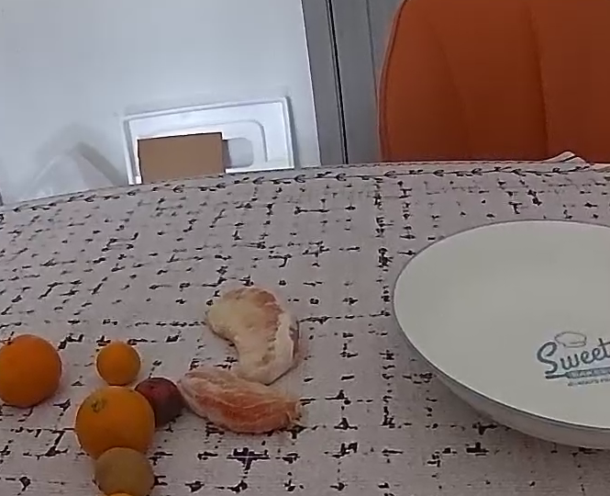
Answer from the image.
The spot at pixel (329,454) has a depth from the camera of 30.5 centimetres.
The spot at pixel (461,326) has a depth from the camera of 37.2 centimetres.
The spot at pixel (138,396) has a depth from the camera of 31.5 centimetres.
